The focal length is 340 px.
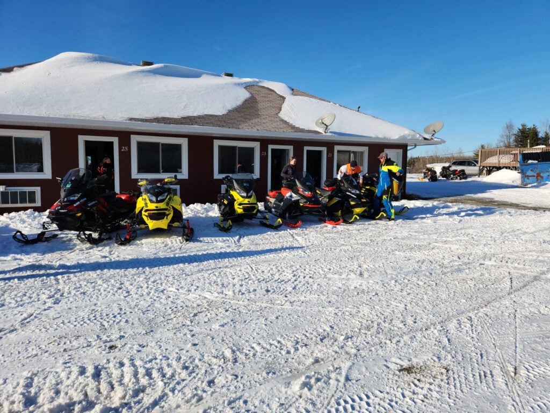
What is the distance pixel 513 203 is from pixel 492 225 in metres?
5.04

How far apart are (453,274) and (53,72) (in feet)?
45.5

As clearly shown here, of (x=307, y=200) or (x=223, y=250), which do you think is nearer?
(x=223, y=250)

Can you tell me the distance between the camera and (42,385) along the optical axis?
2090mm

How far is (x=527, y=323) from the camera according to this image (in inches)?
116

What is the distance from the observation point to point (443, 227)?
7.27 metres

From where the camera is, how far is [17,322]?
292 centimetres

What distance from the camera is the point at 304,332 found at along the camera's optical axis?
9.12 ft

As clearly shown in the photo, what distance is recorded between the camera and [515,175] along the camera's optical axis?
802 inches

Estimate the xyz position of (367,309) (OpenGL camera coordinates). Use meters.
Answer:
(0.88, -0.98, -3.21)

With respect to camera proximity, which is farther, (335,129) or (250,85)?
(250,85)

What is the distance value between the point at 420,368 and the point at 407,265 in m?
2.45

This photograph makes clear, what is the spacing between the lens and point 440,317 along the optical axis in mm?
3074

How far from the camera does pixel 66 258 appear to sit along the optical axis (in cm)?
474

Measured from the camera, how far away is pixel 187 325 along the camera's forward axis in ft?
9.51

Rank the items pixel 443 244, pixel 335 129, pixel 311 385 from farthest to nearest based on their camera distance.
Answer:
pixel 335 129 > pixel 443 244 > pixel 311 385

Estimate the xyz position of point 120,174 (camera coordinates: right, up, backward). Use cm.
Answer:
(-438, 91, -960)

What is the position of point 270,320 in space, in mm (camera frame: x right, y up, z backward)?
(-36, -1004, -2992)

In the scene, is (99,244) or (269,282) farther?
(99,244)

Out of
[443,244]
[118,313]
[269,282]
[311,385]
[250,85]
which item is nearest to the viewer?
[311,385]

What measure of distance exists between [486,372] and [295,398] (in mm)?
1316

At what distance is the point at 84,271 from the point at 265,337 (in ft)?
9.05

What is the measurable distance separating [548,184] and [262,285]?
19238mm
